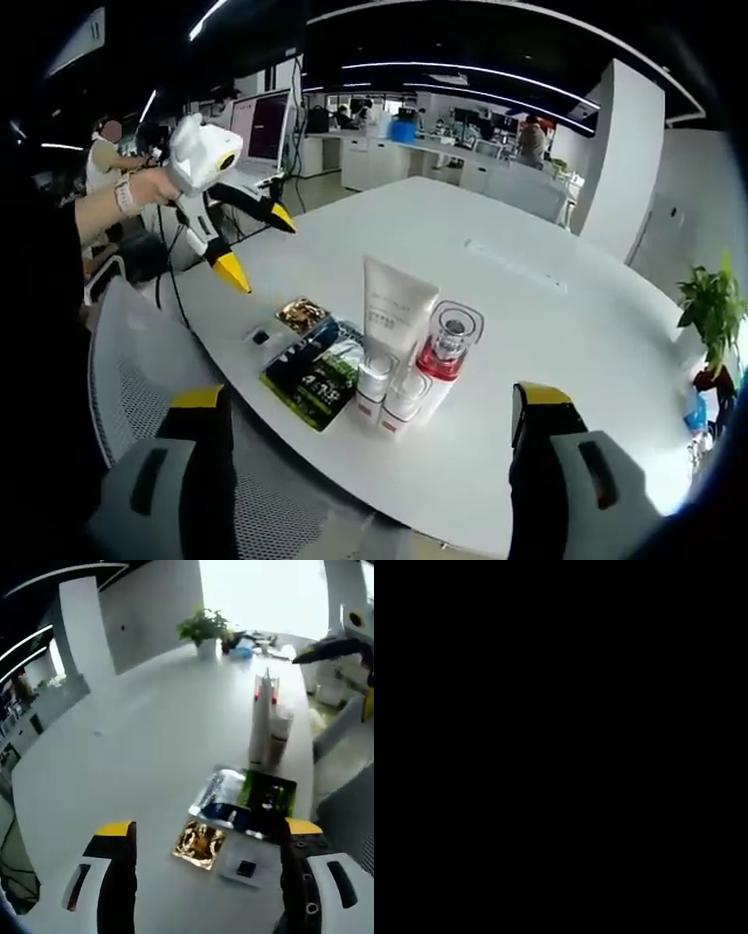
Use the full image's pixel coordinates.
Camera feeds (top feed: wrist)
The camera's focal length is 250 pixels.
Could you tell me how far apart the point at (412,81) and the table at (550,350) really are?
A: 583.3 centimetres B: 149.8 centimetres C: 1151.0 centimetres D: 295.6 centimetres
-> A
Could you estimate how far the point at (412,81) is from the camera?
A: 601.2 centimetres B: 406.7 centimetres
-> B
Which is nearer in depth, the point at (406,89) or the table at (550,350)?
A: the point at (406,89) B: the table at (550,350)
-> B
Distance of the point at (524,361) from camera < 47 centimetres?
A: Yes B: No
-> A
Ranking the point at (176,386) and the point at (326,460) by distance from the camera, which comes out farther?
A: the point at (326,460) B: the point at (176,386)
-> B
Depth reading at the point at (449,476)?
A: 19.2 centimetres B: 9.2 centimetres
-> A
